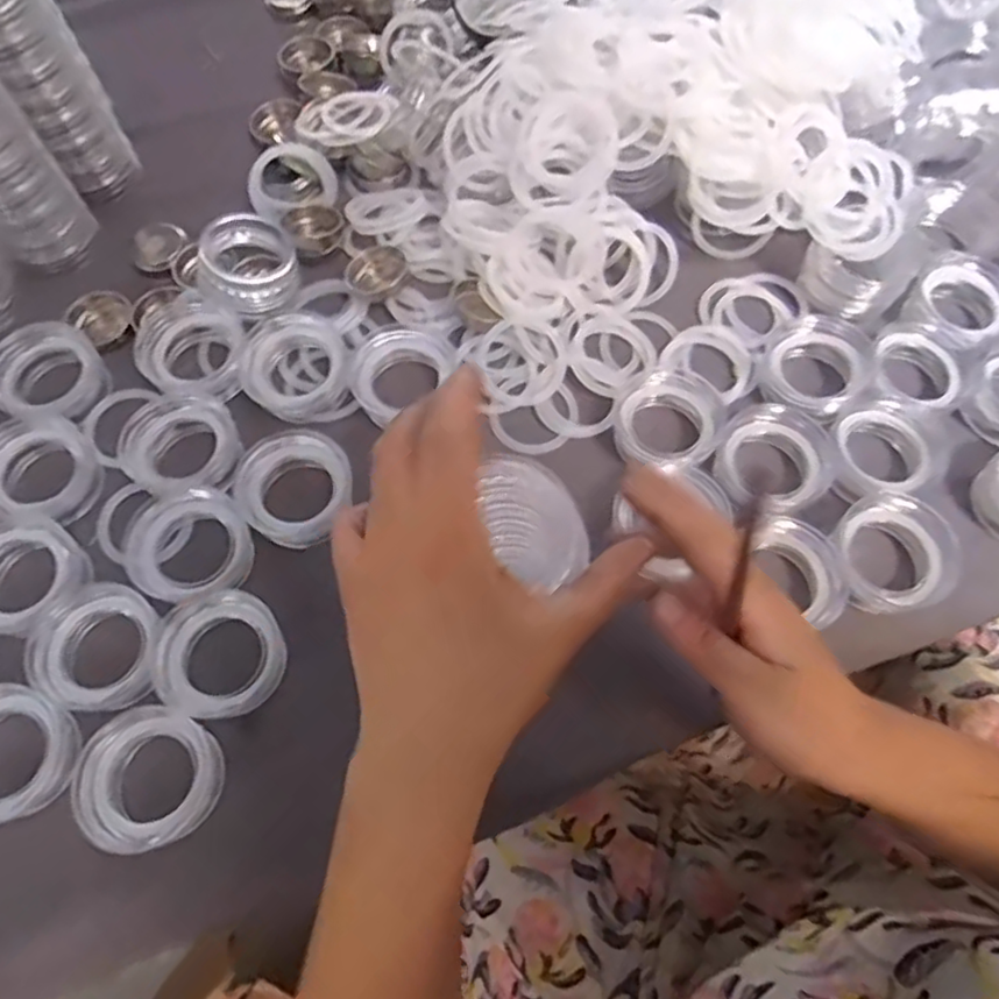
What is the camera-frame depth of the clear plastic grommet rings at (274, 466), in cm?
44.3
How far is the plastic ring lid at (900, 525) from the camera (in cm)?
43.7
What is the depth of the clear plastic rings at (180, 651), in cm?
41.6
